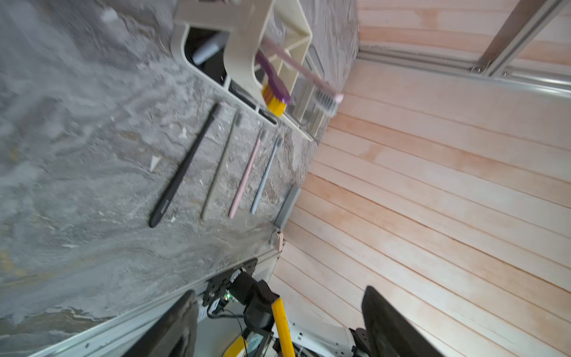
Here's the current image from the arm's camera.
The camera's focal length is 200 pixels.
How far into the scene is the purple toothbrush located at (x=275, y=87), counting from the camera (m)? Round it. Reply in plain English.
From the viewpoint of this photo, the purple toothbrush located at (x=275, y=87) is 0.13 m away.

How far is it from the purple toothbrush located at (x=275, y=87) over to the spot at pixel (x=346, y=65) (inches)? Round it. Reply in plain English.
As the crow flies, the purple toothbrush located at (x=275, y=87) to the spot at pixel (x=346, y=65) is 24 in.

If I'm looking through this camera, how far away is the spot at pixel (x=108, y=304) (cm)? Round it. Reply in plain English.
The range from the camera to the spot at pixel (x=108, y=304) is 26 cm.

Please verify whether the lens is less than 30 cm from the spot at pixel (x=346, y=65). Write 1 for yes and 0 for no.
0

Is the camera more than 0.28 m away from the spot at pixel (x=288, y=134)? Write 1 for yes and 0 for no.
1

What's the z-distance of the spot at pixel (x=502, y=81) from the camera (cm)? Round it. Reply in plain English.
The camera is separated from the spot at pixel (x=502, y=81) by 55 cm.

